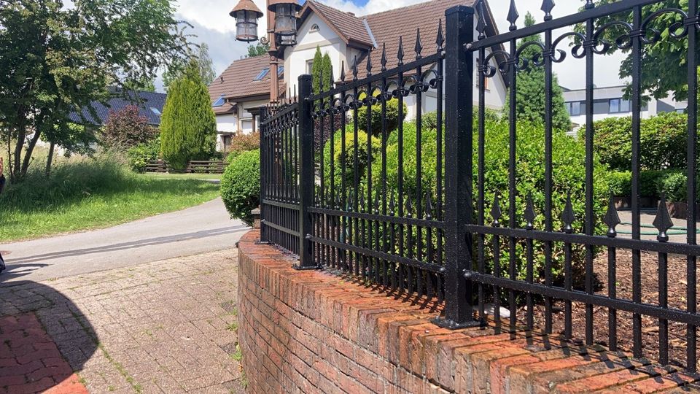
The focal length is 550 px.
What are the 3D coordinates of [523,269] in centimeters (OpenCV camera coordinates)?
(101, 42, 323)

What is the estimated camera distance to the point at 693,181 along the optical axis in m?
1.68

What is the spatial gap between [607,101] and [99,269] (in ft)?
164

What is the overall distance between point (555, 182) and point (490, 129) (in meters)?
0.69

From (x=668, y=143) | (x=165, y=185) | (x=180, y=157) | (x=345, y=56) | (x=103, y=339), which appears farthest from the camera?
(x=180, y=157)

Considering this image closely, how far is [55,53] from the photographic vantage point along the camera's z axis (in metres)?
16.2

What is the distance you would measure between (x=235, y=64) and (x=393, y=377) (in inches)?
1666

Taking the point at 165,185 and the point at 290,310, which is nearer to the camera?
the point at 290,310

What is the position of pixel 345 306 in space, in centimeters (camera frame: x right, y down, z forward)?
(-2, 56, 283)

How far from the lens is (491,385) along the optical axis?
6.38 ft

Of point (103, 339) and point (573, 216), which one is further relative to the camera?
point (103, 339)

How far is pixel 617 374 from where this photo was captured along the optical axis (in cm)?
183

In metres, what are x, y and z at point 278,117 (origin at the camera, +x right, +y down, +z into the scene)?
(-0.62, -0.68, 4.77)

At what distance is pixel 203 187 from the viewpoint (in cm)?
2205

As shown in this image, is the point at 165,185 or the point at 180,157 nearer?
the point at 165,185

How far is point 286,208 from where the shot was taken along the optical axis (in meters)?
4.48

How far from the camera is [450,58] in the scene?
2.47 m

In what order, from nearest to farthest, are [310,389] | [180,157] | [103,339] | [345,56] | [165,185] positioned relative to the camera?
[310,389], [103,339], [165,185], [345,56], [180,157]

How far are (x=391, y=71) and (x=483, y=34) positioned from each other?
59cm

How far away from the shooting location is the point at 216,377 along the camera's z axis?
479 cm

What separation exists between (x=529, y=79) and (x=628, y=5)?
27.7 meters

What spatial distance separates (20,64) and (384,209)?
55.5ft

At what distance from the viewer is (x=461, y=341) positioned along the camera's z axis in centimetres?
223
